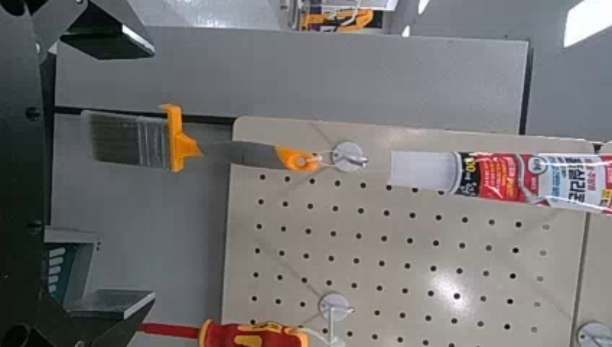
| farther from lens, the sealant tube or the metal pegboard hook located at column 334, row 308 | the metal pegboard hook |
